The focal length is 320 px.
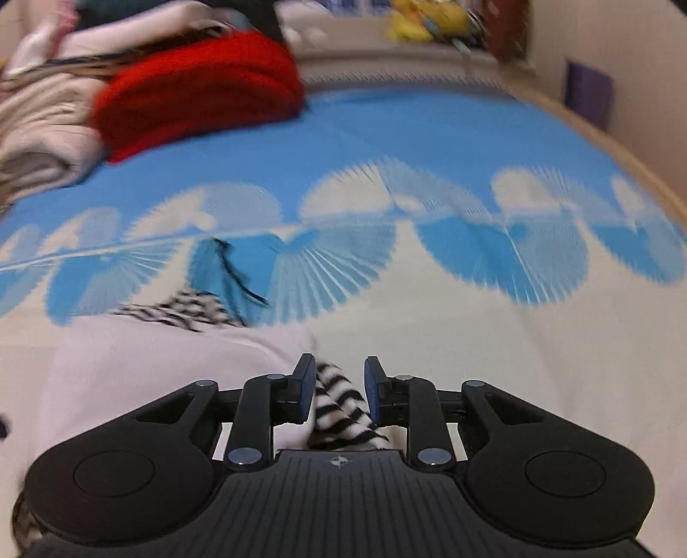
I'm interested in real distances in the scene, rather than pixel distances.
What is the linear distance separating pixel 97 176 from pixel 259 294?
0.719m

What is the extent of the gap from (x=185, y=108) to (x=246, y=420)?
810 millimetres

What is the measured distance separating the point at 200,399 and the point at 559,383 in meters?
0.292

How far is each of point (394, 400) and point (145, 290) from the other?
14.55 inches

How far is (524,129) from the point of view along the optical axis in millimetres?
664

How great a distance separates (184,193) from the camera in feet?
1.671

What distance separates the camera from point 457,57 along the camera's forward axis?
97.5 cm

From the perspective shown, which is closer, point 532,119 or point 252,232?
point 252,232

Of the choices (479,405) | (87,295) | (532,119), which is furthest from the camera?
(532,119)

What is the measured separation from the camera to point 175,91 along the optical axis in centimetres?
57.7

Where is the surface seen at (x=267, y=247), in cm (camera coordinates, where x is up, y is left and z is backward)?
(5.0, 9.2, -38.9)

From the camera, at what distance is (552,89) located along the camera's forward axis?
3.005ft

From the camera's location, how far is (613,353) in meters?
0.246

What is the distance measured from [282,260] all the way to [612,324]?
15.85 inches

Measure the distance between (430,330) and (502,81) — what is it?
4.302ft

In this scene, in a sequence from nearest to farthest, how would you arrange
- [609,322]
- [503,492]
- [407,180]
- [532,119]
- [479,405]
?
[503,492] → [479,405] → [609,322] → [407,180] → [532,119]

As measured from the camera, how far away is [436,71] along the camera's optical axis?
1.029 metres

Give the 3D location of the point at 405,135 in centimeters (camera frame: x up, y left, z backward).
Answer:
(32.0, -13.4, -61.2)

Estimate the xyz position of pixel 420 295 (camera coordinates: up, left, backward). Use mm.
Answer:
(-8, -80, -323)

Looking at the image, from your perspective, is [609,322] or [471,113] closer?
[609,322]

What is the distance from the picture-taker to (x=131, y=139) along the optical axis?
65.7cm

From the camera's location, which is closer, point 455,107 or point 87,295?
point 87,295

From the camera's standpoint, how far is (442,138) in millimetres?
601
